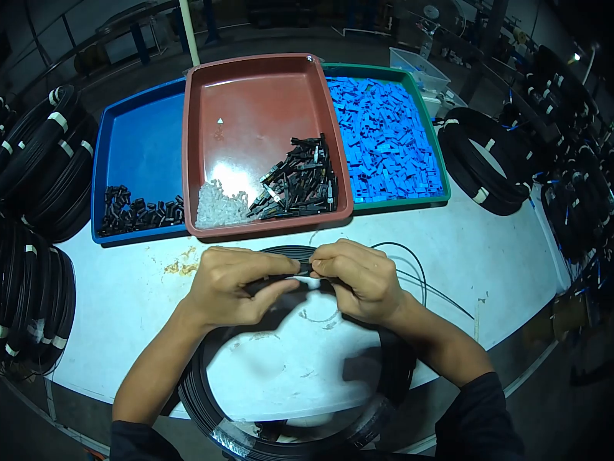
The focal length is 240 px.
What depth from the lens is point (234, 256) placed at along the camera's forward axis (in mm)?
212

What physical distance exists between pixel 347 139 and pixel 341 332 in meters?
0.327

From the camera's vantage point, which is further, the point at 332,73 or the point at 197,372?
the point at 332,73

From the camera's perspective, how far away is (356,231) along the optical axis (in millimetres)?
399

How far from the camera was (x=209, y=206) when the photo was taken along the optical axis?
14.26 inches

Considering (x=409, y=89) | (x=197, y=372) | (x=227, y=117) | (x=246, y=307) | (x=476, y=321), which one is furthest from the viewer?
(x=409, y=89)

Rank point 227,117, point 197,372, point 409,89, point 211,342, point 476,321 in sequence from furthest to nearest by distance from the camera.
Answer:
1. point 409,89
2. point 227,117
3. point 476,321
4. point 211,342
5. point 197,372

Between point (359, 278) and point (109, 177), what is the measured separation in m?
0.511

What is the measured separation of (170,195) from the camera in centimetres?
37.4

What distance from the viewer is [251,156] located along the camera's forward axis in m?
0.400

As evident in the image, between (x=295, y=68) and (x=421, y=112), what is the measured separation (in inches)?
11.28

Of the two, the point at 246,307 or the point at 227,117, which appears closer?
the point at 246,307

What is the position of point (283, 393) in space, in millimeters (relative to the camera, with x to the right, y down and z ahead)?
(-26, 222, 268)

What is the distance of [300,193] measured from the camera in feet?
1.308

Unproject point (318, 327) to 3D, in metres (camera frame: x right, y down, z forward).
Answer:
(0.019, 0.139, 0.319)

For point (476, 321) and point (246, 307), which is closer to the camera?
point (246, 307)

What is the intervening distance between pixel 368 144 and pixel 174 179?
0.369 m

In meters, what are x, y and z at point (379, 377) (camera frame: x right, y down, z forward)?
(0.110, 0.208, 0.281)

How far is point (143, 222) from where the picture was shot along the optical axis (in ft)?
1.142

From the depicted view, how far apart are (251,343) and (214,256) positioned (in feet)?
0.547

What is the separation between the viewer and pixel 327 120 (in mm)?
387

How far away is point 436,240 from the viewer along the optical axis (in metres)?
0.397

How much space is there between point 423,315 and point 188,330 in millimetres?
269
